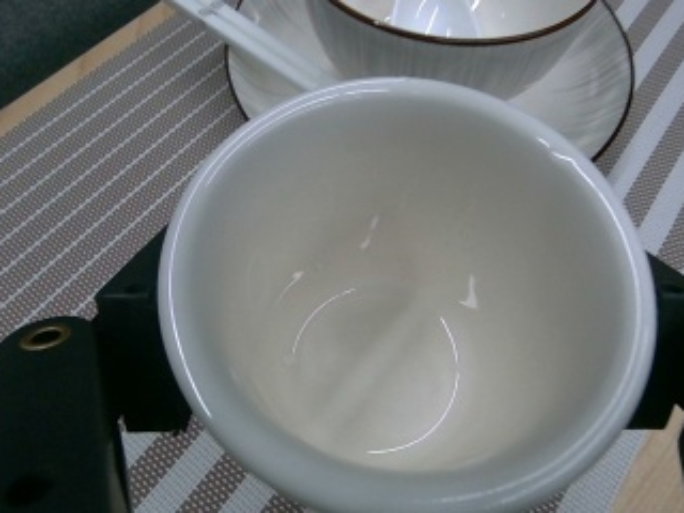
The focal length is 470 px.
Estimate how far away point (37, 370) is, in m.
0.064
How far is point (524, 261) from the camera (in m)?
0.094
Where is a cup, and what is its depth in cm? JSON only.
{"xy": [496, 41], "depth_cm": 15.0}
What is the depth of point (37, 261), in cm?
19.6
